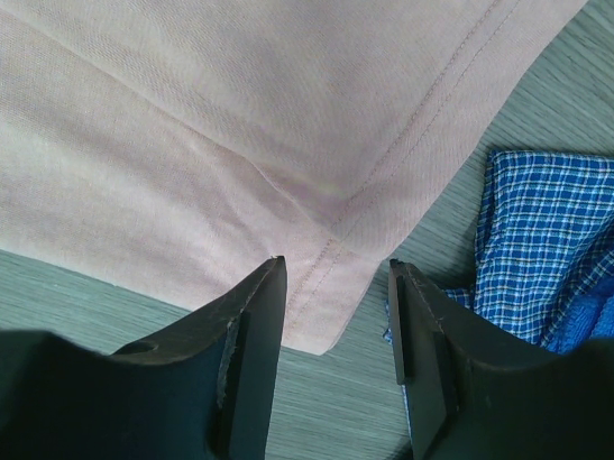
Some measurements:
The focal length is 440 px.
the blue checked cloth at column 568, row 222 side relative to gripper (left/right) - right
camera range to the pink fabric at column 207, row 111 - 157 mm
the pink fabric at column 207, row 111 lateral side - left
